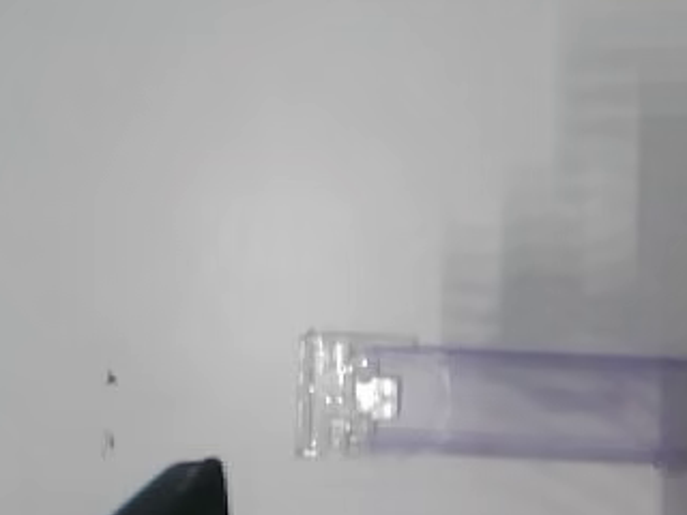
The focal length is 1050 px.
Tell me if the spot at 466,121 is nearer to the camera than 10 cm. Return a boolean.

false

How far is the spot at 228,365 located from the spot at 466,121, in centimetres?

11.0 cm

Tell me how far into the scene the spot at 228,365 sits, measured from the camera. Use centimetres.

34.6 cm

